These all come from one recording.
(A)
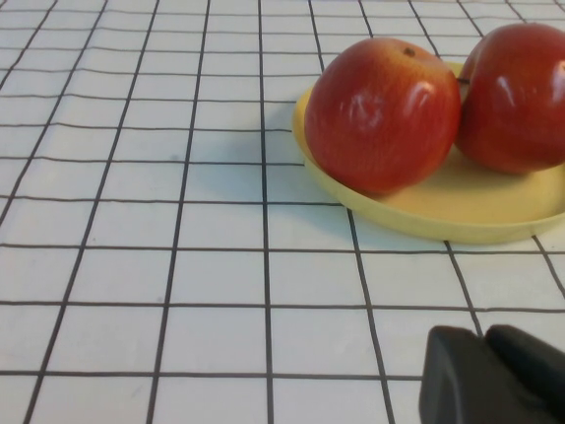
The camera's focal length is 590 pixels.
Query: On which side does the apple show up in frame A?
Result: right
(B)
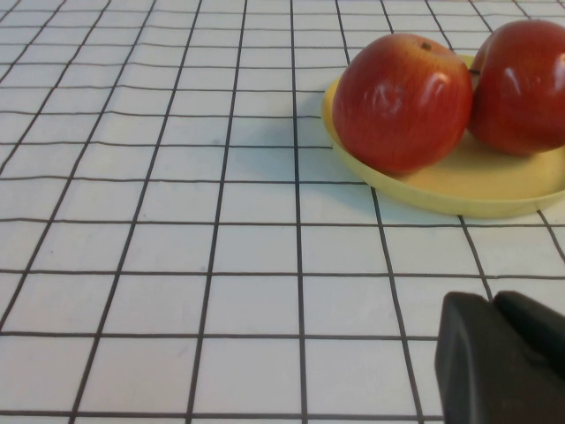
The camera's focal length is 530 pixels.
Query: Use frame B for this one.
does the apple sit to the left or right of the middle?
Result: right
